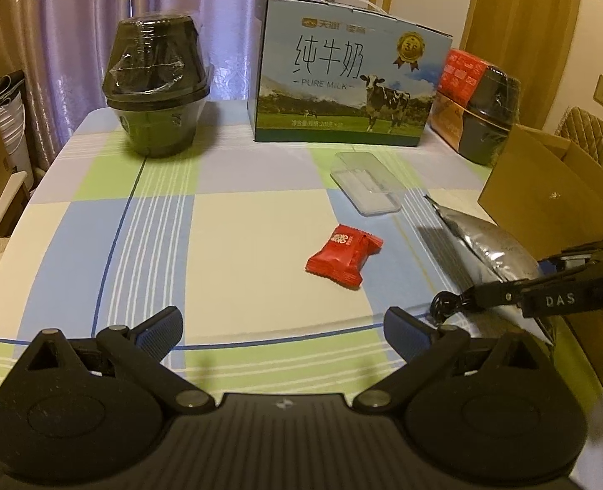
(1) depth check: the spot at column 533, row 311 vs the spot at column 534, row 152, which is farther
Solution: spot at column 534, row 152
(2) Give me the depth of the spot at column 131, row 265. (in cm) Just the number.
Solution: 23.5
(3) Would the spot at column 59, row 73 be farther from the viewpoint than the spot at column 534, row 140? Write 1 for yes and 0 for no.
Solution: 1
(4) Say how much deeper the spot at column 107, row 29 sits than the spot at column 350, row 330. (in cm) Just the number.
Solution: 59.0
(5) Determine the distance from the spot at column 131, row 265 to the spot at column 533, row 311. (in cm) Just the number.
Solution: 30.7
